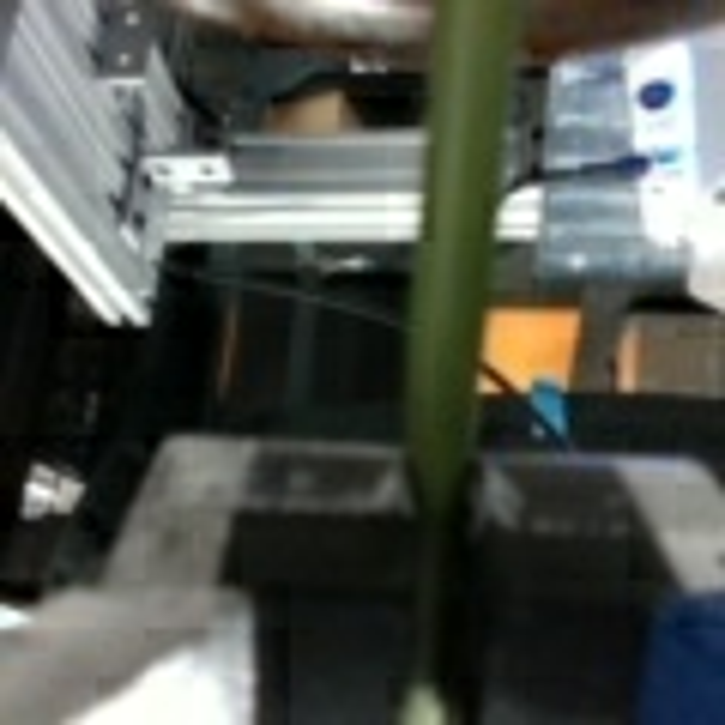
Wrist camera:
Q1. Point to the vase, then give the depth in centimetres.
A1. The camera can't see the vase from here.

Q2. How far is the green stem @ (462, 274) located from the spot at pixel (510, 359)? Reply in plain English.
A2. Roughly 230 cm in a straight line.

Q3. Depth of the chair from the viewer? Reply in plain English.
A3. I can't spot any chair.

